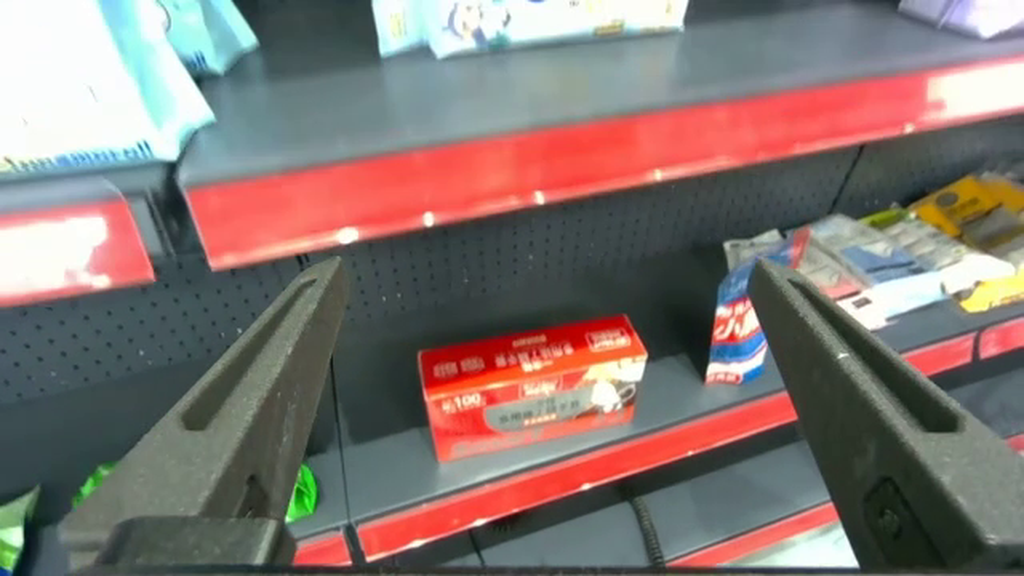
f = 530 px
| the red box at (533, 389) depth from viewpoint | 21.8 inches |
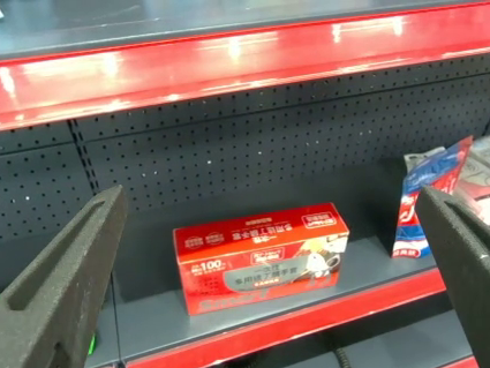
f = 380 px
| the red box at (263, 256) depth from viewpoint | 20.4 inches |
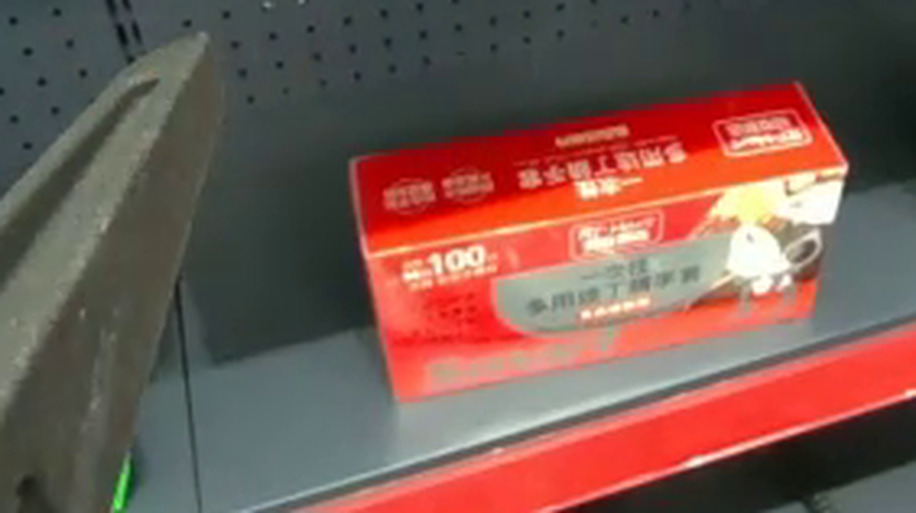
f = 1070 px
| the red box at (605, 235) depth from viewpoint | 20.3 inches |
